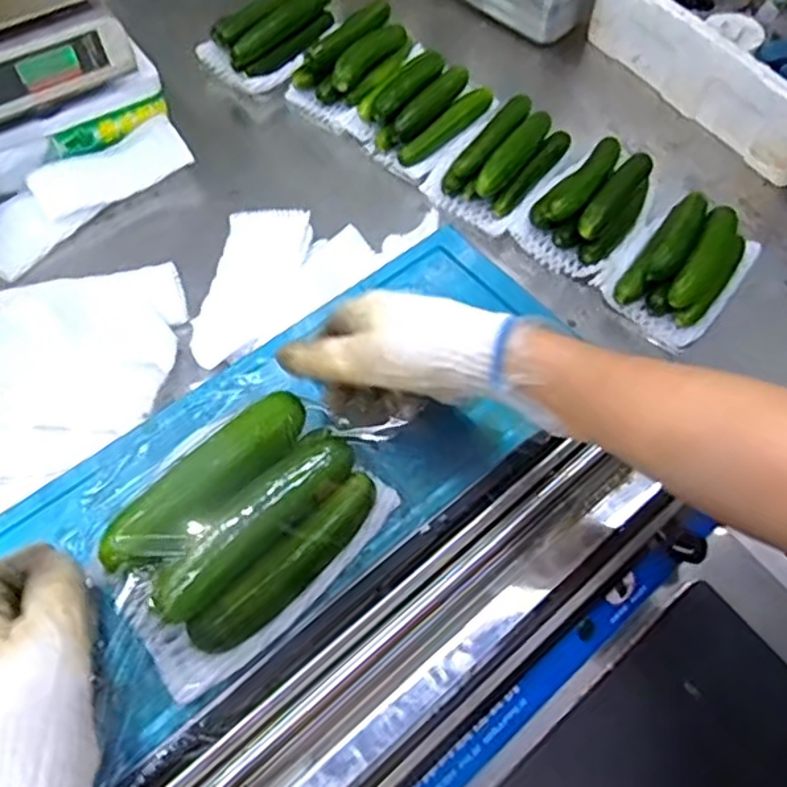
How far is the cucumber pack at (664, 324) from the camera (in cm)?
75.9
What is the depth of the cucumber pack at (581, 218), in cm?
79.4
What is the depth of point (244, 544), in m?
0.385
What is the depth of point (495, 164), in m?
0.799
